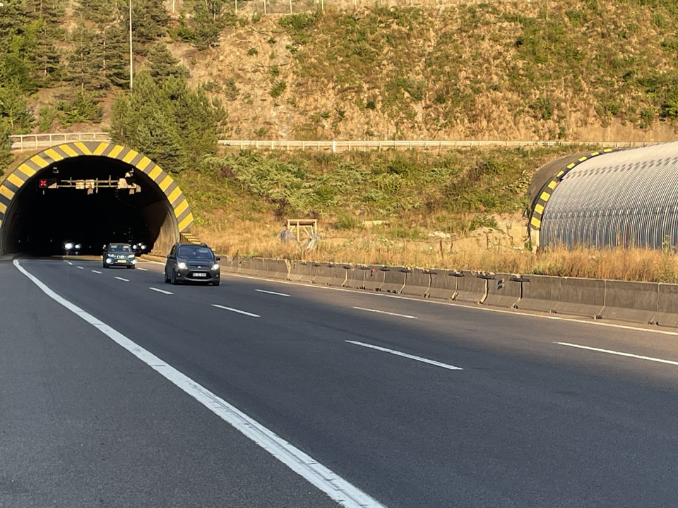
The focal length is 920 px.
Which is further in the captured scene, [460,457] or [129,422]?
[129,422]

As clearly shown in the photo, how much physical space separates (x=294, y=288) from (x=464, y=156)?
46023 mm

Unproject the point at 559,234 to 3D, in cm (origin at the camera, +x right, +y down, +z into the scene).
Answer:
(1027, -90, 4267)

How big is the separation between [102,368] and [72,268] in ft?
119

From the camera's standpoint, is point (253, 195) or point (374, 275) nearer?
point (374, 275)

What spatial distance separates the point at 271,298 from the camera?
25.9 meters

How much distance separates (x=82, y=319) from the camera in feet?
60.3

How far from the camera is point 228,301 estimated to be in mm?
24162

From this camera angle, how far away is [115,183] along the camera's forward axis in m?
66.3

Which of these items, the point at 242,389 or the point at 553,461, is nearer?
the point at 553,461

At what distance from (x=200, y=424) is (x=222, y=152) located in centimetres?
7096

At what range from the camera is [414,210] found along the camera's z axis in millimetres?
68297

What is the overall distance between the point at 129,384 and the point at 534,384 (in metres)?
4.60

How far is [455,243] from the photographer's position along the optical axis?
184ft

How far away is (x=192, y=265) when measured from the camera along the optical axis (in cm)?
3227

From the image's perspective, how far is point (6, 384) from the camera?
34.9 feet

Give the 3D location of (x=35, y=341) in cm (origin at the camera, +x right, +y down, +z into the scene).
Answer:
(-476, 138, 1465)

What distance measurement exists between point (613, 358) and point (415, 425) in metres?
5.64

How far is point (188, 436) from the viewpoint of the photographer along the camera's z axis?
7824 millimetres

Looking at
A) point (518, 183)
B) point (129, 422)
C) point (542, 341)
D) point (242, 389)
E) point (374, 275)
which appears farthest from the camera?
point (518, 183)

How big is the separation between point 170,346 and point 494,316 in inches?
345

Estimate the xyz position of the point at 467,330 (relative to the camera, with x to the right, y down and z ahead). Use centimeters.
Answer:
(239, 142, 1708)

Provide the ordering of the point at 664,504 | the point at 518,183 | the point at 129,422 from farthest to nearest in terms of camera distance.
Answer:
the point at 518,183, the point at 129,422, the point at 664,504
